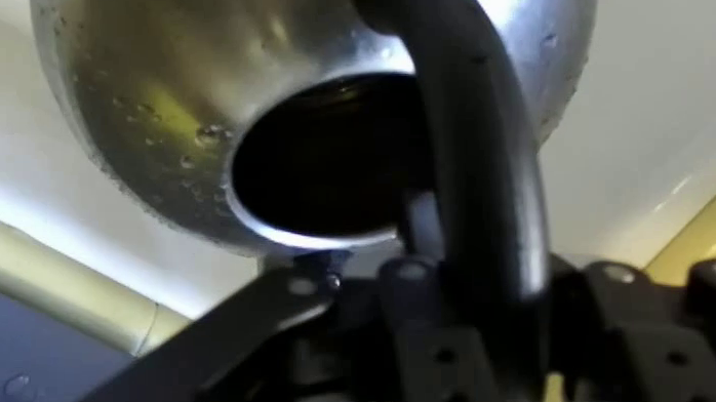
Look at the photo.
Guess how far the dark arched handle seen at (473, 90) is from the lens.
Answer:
12.2 cm
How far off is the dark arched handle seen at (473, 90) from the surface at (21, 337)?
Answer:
24.4 cm
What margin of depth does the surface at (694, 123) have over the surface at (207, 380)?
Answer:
28.2 cm
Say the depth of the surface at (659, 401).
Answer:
9.3 cm
